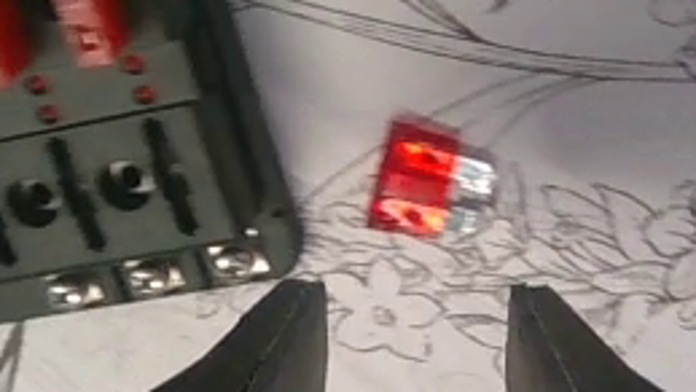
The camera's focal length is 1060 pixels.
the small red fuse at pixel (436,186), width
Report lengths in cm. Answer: 2.0 cm
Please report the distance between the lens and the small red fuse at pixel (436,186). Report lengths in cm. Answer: 17.4 cm
